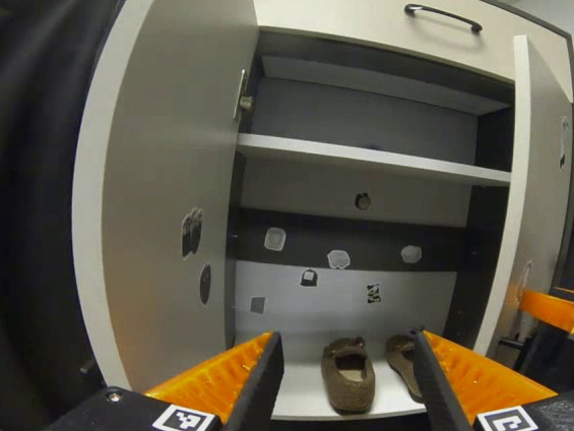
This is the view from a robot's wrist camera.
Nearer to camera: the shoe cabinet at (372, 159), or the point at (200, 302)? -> Pretty sure it's the point at (200, 302).
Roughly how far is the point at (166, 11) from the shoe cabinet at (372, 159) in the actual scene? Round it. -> 31 cm
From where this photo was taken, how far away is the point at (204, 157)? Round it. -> Its depth is about 24 cm.
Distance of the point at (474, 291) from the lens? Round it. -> Estimated at 57 cm.
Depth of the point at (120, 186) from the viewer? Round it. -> The point at (120, 186) sits about 12 cm away.
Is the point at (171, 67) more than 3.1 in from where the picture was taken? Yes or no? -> yes
